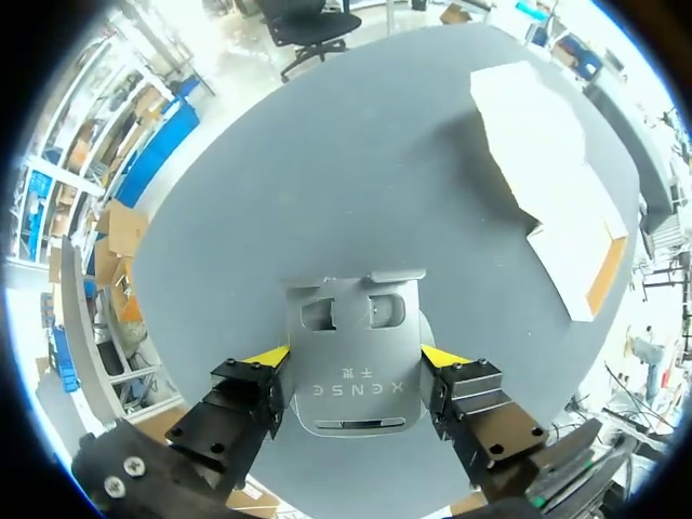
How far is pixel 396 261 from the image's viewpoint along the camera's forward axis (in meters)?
0.24

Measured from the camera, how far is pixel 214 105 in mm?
1298

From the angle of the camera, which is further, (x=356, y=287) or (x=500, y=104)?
(x=500, y=104)

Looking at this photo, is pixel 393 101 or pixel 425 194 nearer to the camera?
pixel 425 194

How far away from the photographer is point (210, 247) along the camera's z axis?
0.27m

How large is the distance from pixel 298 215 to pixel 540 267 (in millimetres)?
306

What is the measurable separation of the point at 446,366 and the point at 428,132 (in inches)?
11.28

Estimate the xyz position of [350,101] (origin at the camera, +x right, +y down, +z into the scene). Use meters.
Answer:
(-0.009, -0.248, 0.274)

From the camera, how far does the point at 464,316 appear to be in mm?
224

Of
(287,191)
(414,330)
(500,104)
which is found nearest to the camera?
(414,330)

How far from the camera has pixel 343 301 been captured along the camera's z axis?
0.10m

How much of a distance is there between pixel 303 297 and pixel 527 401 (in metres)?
0.31

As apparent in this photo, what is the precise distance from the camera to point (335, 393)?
0.10 meters

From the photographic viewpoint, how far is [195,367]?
248 millimetres

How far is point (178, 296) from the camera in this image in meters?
0.26

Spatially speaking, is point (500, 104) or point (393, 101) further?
point (393, 101)

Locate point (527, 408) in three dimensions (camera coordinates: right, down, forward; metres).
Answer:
(0.229, 0.189, 0.196)

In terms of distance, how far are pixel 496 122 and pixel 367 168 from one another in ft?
0.53

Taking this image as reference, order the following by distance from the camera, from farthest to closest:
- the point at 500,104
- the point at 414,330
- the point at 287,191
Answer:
the point at 287,191
the point at 500,104
the point at 414,330

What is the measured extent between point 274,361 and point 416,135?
0.29m

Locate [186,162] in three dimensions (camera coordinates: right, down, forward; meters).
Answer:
(-1.295, -0.800, 1.236)

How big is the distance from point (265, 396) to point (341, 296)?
56 millimetres

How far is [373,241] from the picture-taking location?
0.800ft
